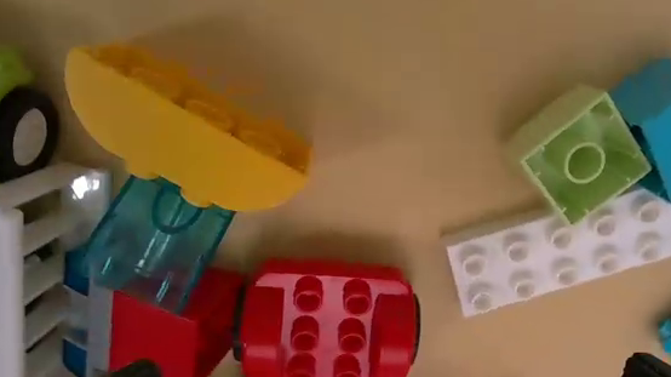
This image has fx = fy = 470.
Figure out the length of the orange-yellow curved block at (189, 129). 6.4 centimeters
What's the depth to the orange-yellow curved block at (189, 129)? 12.4 centimeters
the depth at the green block at (584, 153)? 15.1 centimeters
How far into the scene is the white plate, counting from the camera? 17.5 centimeters
